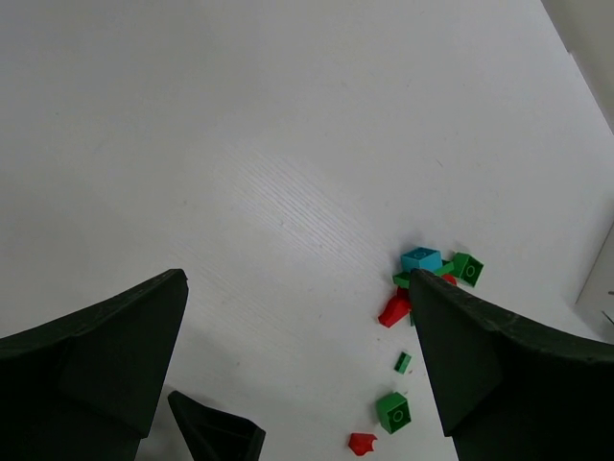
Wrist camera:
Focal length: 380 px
Edge to edge, how wide is the green brick @ (x=393, y=407)? Answer in cm. Answer: Approx. 3.8 cm
How far does the camera sit from the green brick @ (x=393, y=407)? Answer in cm. Answer: Approx. 42.4 cm
